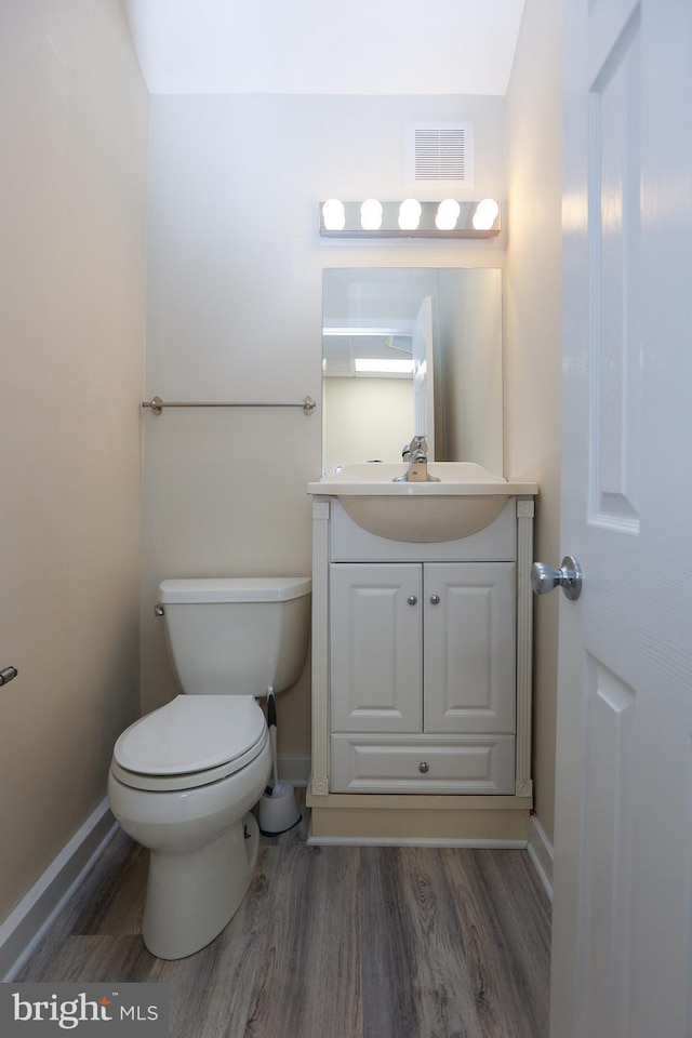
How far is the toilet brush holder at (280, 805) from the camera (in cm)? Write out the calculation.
Edge pixels: (279, 780), (278, 835)
Actual size ~ 16.5 cm
Size in pixels = sqrt((279 - 278)**2 + (835 - 780)**2) = 55 px
Focal length ~ 500 px
Distance from the camera = focal length * actual size / size in pixels = 500 * 16.5 / 55 = 150.0 cm
